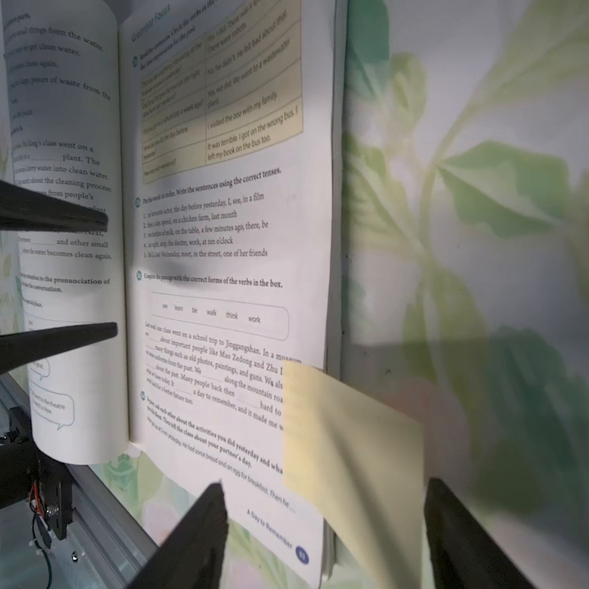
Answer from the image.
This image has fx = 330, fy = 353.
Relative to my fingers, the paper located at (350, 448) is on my right.
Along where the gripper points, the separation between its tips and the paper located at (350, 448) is 24 mm.
